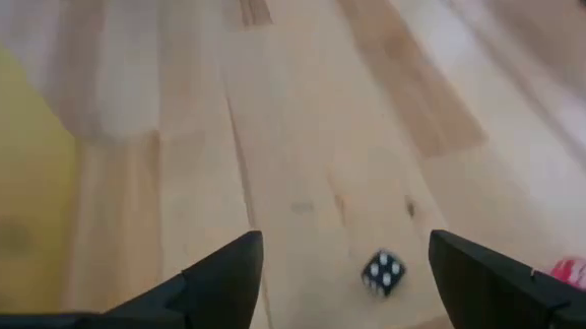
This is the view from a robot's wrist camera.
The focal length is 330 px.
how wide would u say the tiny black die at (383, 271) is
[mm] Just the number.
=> 15
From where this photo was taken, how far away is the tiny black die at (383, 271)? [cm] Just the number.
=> 13.9
